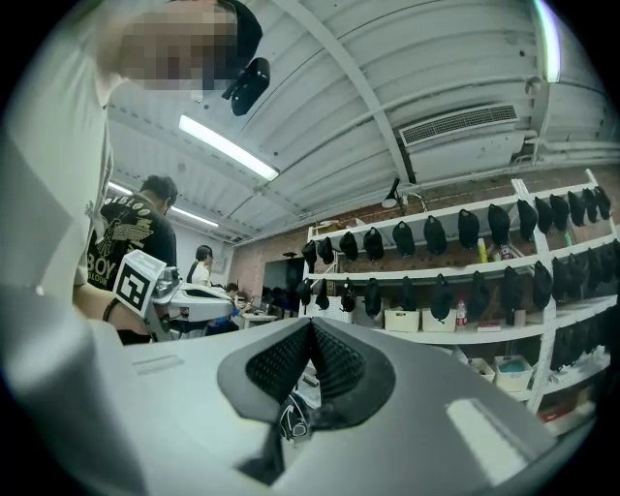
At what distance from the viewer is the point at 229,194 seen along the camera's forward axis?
254.3cm

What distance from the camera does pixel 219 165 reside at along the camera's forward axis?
1701mm

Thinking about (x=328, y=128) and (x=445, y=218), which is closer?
(x=445, y=218)

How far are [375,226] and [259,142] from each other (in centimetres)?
158.3

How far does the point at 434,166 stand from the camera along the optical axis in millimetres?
1077

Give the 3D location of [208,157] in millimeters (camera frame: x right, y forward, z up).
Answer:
(-1406, 1578, 1222)

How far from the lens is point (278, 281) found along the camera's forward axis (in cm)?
209.8

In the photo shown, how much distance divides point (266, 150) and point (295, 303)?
6.310 feet

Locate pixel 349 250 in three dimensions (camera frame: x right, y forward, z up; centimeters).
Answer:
(30.9, 116.1, -3.4)

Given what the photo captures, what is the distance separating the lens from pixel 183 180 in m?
2.096

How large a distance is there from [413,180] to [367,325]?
1738 millimetres

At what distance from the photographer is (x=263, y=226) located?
3886mm

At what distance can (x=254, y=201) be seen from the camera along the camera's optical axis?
2.735 m

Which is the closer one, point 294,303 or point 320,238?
point 320,238

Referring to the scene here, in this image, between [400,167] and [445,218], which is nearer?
[445,218]

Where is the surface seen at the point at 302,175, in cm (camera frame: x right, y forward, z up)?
(-12.1, 197.7, 101.5)

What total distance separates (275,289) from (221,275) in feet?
12.330

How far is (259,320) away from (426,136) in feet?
10.099

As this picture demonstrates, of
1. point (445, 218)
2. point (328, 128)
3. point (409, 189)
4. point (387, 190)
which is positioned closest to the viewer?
point (445, 218)

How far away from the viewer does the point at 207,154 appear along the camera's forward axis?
156.2cm

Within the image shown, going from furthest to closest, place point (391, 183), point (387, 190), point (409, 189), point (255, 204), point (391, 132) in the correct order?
point (255, 204), point (391, 183), point (387, 190), point (409, 189), point (391, 132)

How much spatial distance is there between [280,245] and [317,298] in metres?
2.058

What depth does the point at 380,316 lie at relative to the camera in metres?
0.915
